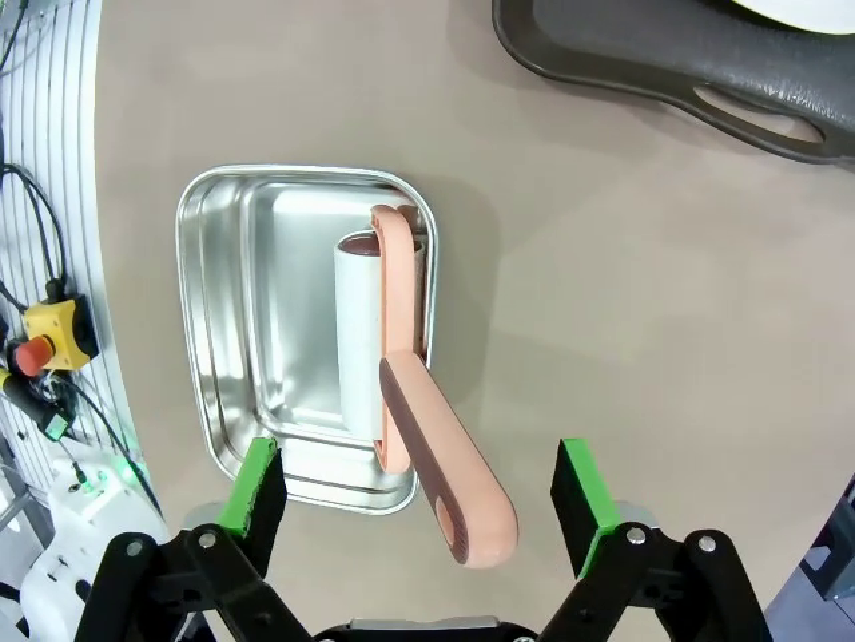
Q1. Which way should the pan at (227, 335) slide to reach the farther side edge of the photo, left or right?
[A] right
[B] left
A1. [A]

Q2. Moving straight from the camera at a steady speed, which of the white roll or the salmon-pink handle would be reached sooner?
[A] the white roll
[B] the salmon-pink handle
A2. [B]

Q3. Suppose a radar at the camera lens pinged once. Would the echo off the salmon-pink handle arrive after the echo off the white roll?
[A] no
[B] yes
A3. [A]

